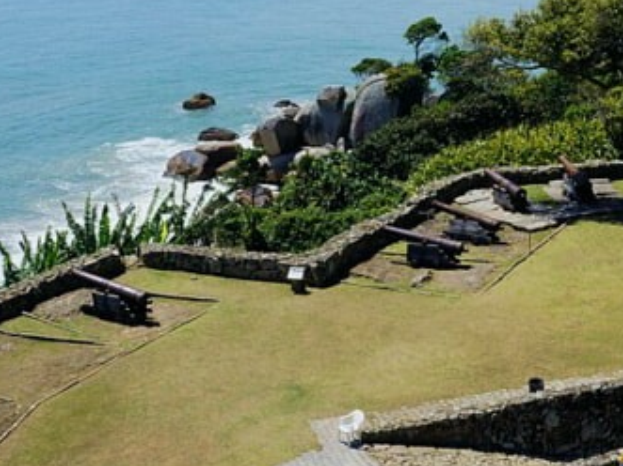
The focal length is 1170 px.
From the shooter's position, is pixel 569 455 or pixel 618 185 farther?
pixel 618 185

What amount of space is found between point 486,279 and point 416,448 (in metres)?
8.11

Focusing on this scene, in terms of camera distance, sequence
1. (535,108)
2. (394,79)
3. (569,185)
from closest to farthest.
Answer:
(569,185), (535,108), (394,79)

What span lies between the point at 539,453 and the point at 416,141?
31.3m

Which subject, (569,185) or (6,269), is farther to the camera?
(6,269)

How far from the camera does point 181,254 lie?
28.8 meters

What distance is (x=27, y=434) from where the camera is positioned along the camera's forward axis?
2148cm

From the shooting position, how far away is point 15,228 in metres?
59.8

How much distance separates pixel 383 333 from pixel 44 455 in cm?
710

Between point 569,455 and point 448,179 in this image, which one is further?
point 448,179

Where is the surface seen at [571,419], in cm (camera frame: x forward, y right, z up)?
(2044, 460, -336)

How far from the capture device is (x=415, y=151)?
165 ft

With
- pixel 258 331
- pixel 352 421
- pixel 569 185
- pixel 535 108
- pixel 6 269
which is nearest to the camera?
pixel 352 421

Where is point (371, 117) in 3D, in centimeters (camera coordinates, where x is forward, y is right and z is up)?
(6535, 336, 646)

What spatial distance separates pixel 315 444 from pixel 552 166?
57.3ft

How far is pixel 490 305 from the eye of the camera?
25.5 meters

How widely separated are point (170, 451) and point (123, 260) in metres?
9.85

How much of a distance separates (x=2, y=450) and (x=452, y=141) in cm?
3312

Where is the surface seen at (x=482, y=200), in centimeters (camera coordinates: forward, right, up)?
(3281, 483, 93)

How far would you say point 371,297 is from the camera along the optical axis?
26433 millimetres

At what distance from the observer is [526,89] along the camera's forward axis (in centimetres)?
4184

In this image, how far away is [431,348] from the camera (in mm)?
23462

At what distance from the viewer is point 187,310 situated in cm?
2637
